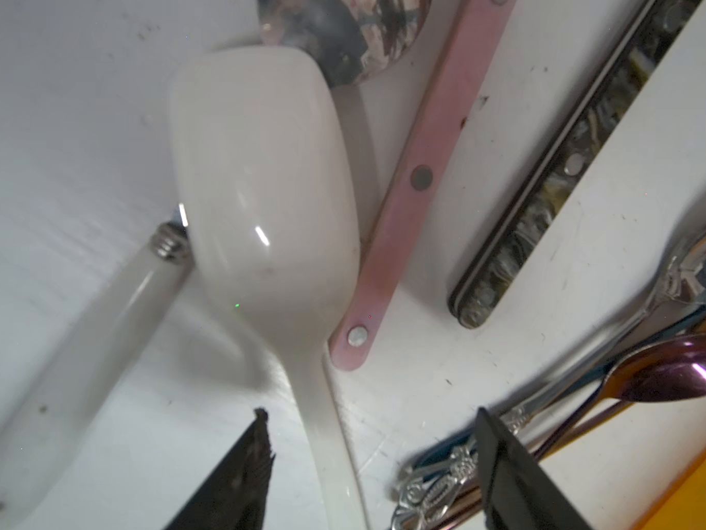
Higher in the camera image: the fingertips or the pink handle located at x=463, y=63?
the pink handle located at x=463, y=63

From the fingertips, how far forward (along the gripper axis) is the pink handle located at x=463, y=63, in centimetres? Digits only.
3.6

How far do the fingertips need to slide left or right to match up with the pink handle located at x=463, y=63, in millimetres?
right by 23

